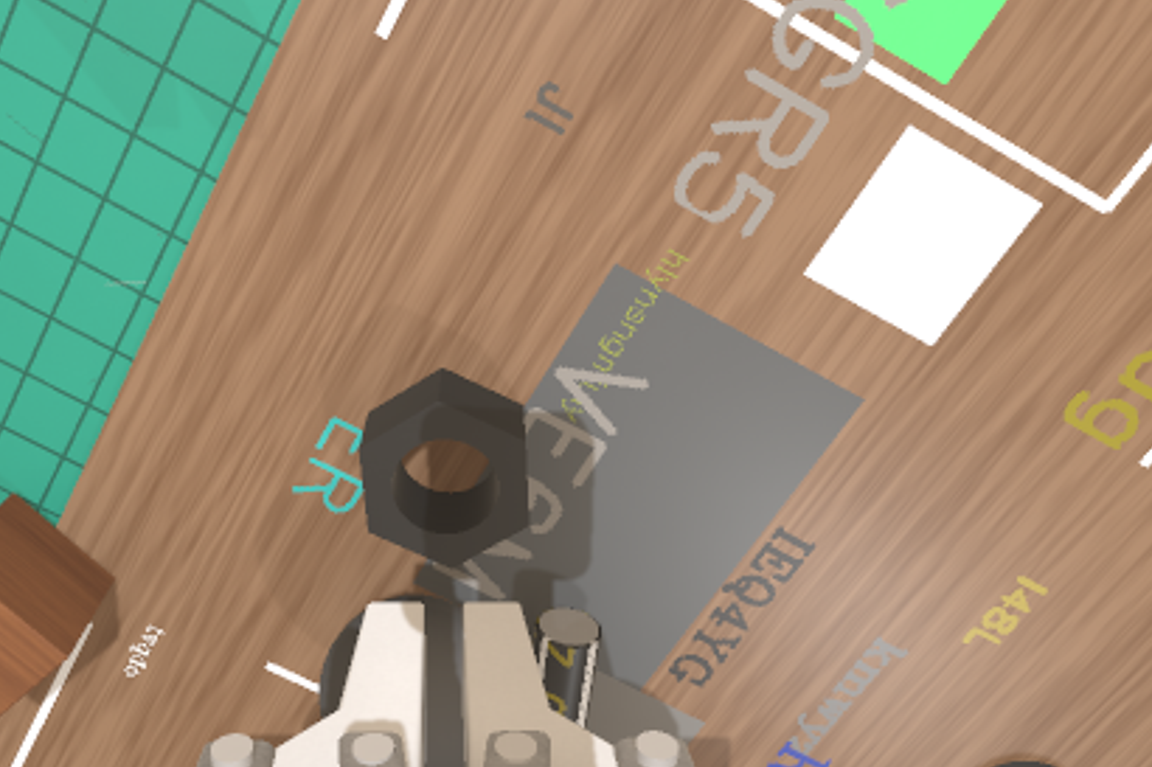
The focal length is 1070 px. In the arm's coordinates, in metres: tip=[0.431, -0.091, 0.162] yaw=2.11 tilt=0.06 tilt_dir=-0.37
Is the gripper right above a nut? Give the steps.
Nut: pixel (431, 509)
Spot straight below the gripper: (460, 421)
Error right in the image ≈ -0.006 m
Error up in the image ≈ -0.016 m
Image right, in the arm's axes = (cos(yaw), sin(yaw)) = (cos(2.11), sin(2.11)) = (-0.513, 0.858)
Image up, in the arm's axes = (-sin(yaw), cos(yaw)) = (-0.858, -0.513)
Move = error right · image right + error up · image up = -0.006 · (-0.513, 0.858) + (-0.016) · (-0.858, -0.513) = (0.017, 0.003) m
New position = tip + move = (0.431, -0.091) + (0.017, 0.003) = (0.448, -0.088) m
Distance to move = √(0.017² + 0.003²) = 0.017 m
Lined up (within 0.02 m)? 0.017 < 0.02, so yes
